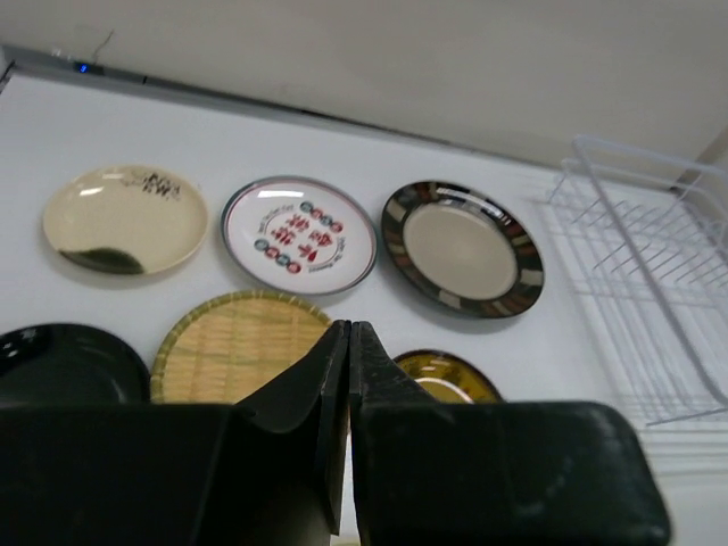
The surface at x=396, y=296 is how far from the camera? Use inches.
approximately 20.0 in
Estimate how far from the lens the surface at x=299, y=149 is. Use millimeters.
approximately 610 mm
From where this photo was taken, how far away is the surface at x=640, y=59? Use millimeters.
approximately 679 mm
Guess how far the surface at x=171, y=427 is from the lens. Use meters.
approximately 0.033 m
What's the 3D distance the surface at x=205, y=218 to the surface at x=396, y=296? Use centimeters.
approximately 22.6 cm
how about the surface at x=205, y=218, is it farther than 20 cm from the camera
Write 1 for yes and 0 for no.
1
